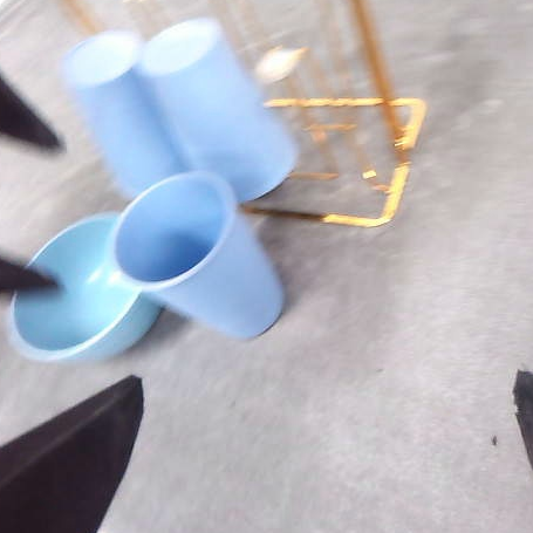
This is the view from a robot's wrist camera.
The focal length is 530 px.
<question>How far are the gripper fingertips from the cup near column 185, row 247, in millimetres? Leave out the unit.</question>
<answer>269</answer>
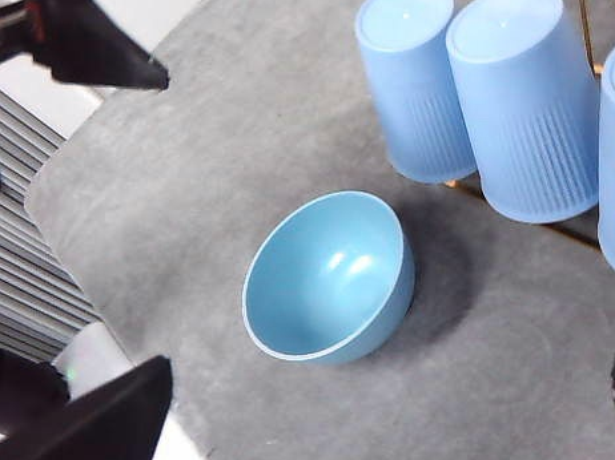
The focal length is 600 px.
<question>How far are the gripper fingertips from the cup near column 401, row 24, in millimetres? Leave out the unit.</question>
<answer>244</answer>
